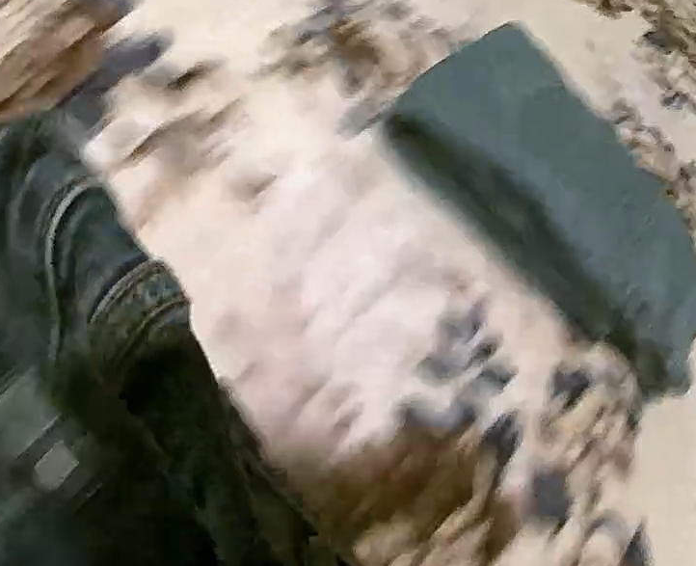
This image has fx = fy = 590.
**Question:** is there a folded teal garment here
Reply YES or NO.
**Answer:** YES

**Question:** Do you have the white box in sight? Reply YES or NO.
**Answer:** NO

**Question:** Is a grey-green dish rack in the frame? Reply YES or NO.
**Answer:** NO

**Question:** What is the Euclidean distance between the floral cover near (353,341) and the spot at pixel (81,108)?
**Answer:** approx. 23.3 centimetres

